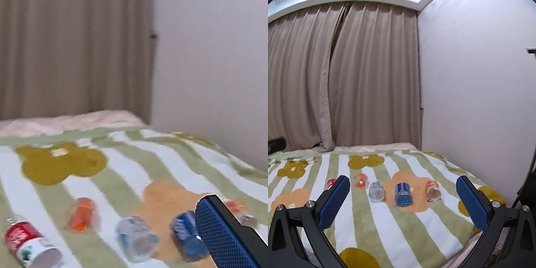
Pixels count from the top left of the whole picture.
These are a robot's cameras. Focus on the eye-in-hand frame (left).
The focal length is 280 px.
Operator: Ranking the red-and-white cup at <33, 243> and the blue cup at <188, 239> by distance from the camera, which comes out farther? Answer in a sentence.
Robot: Depth comparison of the red-and-white cup at <33, 243> and the blue cup at <188, 239>: the farther is the blue cup.
Operator: Ranking the spot at <110, 108> and the spot at <71, 34> by distance from the camera, which comes out farther? Answer in a sentence.
Robot: Depth comparison of the spot at <110, 108> and the spot at <71, 34>: the farther is the spot at <110, 108>.
Operator: Ranking the spot at <110, 115> and the spot at <196, 174> by distance from the camera, which comes out farther? Answer in a sentence.
Robot: Depth comparison of the spot at <110, 115> and the spot at <196, 174>: the farther is the spot at <110, 115>.
Operator: Ranking the spot at <253, 110> and the spot at <89, 83> by distance from the camera, which comes out farther? Answer in a sentence.
Robot: Depth comparison of the spot at <253, 110> and the spot at <89, 83>: the farther is the spot at <89, 83>.
Operator: I want to know how far the blue cup at <188, 239> is from the red-and-white cup at <33, 243>. Answer in a sentence.
Robot: The blue cup at <188, 239> and the red-and-white cup at <33, 243> are 28.6 centimeters apart.
Operator: distance from camera to the spot at <109, 69>? Answer in a sentence.
Robot: The spot at <109, 69> appears at a camera distance of 113.8 centimeters.
Operator: Checking: how far is the spot at <110, 115> from the spot at <71, 34>? Answer in a sentence.
Robot: The real-world distance between the spot at <110, 115> and the spot at <71, 34> is approximately 38.9 centimeters.
Operator: Tell me the distance between the spot at <253, 110> and the spot at <89, 83>. Answer in a sentence.
Robot: The direct distance between the spot at <253, 110> and the spot at <89, 83> works out to 66.9 centimeters.
